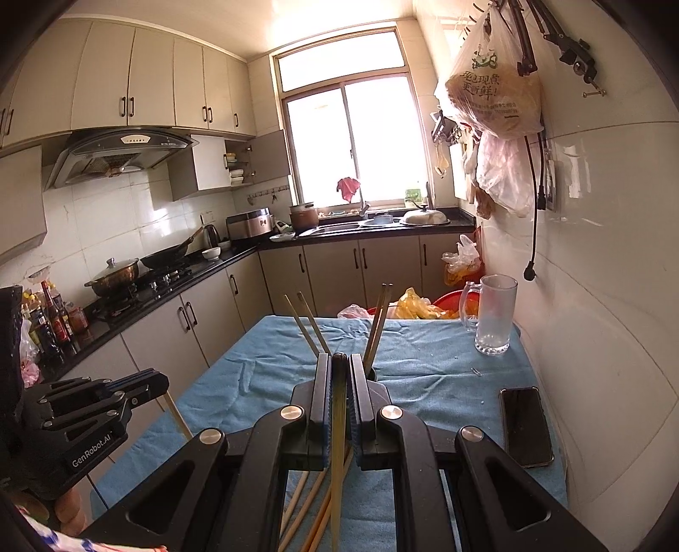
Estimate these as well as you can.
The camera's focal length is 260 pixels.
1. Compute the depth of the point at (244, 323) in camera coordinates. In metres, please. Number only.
1.647
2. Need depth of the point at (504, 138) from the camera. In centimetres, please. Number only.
44.1
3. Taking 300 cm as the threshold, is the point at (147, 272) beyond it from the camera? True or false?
false
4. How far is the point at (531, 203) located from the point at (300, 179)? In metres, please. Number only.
2.020
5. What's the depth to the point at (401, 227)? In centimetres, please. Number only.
148.3
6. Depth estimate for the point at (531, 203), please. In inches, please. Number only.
19.8
